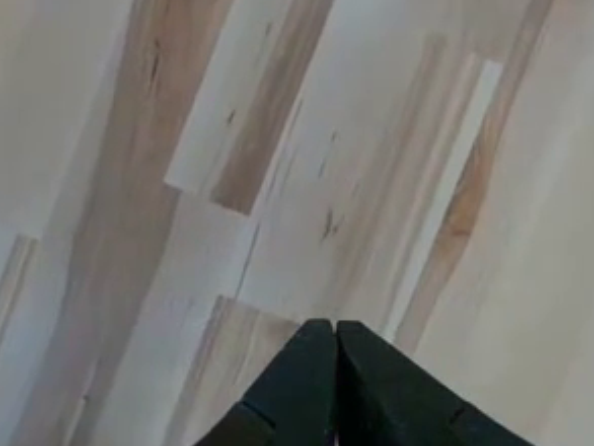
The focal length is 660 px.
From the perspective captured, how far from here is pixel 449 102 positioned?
32.2 centimetres

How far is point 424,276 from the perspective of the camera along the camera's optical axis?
325mm

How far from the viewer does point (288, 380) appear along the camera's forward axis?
0.08m

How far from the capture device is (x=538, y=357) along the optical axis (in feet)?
1.09

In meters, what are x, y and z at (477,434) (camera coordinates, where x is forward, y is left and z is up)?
(0.067, -0.018, -0.022)

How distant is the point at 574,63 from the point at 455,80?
0.197ft

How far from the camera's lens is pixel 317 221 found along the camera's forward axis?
32.0 cm

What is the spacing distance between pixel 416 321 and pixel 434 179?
0.07 meters

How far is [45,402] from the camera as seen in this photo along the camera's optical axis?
1.031ft

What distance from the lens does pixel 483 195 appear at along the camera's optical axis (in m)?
0.33

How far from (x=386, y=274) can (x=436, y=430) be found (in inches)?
10.14

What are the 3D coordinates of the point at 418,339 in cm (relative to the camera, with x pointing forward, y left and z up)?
(32.7, -6.0, -5.8)

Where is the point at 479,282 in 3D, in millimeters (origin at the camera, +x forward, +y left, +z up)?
(327, -90, -30)

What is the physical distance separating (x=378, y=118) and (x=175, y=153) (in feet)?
0.32

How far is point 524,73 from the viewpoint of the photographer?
0.32 m

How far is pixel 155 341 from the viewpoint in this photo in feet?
1.04

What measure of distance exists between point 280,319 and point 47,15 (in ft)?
0.59

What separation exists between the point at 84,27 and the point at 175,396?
0.18m
